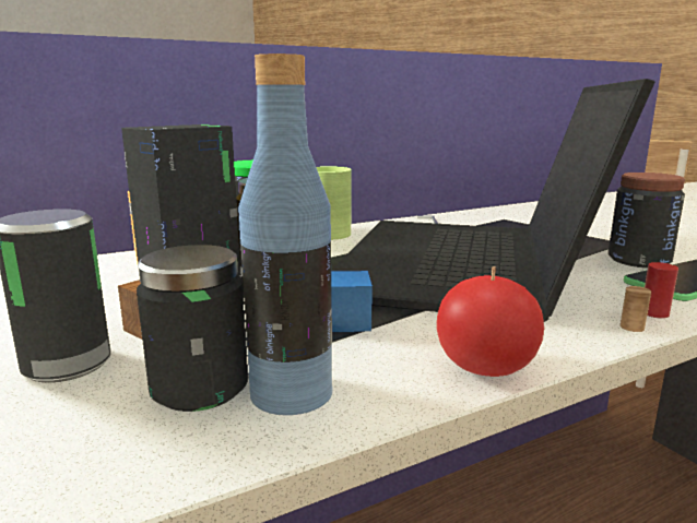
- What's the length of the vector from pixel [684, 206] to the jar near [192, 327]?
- 1.064 m.
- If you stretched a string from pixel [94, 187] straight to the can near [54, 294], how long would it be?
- 0.555 m.
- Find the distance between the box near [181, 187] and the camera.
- 0.566 m.
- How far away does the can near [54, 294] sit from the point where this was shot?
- 0.384 m.
